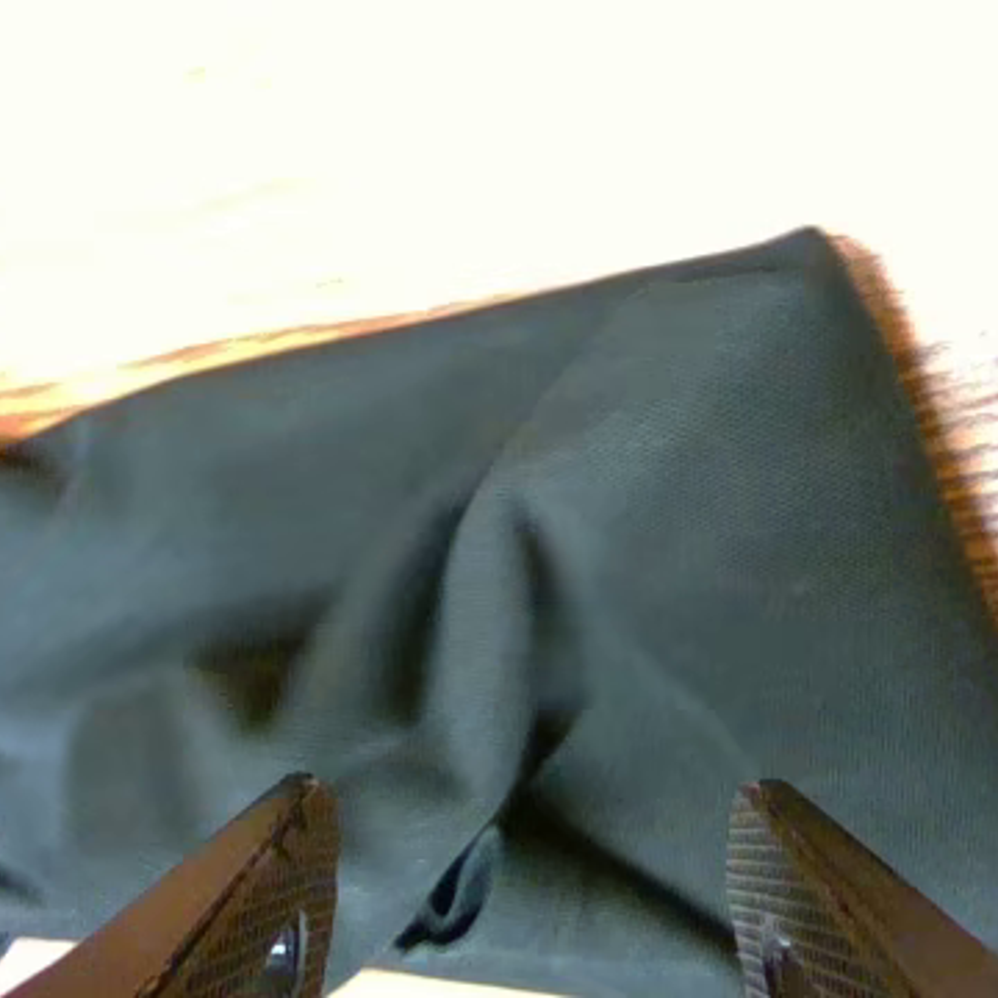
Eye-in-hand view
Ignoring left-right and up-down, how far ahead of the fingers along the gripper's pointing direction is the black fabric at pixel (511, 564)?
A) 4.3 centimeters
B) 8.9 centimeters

B

